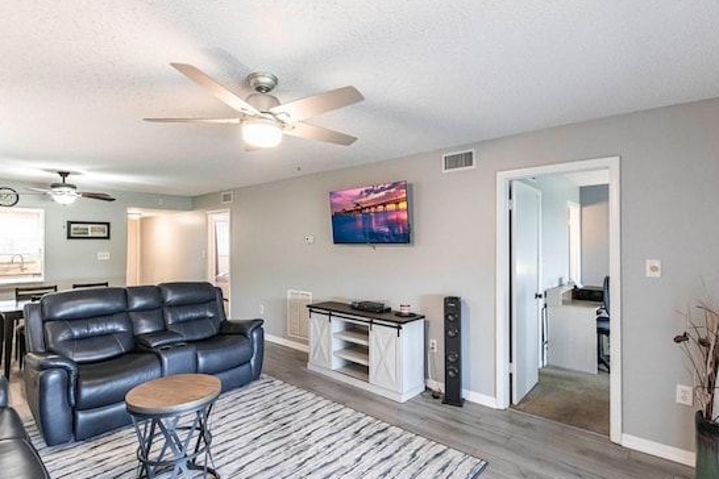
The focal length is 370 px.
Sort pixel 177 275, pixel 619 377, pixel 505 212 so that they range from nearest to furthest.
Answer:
pixel 619 377 < pixel 505 212 < pixel 177 275

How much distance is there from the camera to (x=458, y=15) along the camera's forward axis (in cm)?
159

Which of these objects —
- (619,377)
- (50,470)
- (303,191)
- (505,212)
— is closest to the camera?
(50,470)

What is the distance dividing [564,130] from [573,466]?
2449mm

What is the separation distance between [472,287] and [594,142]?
1542 millimetres

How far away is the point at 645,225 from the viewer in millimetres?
2741

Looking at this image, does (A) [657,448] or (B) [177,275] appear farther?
(B) [177,275]

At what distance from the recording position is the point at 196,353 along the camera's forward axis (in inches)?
133

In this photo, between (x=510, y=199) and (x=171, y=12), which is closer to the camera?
(x=171, y=12)

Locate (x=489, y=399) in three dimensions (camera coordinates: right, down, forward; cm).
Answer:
(118, 146, 346)

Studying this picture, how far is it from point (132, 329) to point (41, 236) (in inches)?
143

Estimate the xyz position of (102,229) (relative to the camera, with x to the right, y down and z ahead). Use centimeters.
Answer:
(-443, -17, 623)

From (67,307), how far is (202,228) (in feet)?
12.3

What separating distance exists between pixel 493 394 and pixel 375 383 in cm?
108

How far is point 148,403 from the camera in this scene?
200cm

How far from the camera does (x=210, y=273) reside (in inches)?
263

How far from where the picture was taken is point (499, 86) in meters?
2.31

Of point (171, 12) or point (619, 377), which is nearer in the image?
point (171, 12)

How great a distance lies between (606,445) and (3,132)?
5383mm

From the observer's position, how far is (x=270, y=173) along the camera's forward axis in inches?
197

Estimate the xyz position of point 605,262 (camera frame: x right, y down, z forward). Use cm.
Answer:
(363, 34, 568)

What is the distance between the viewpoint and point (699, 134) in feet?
8.42

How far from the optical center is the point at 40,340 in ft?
9.89
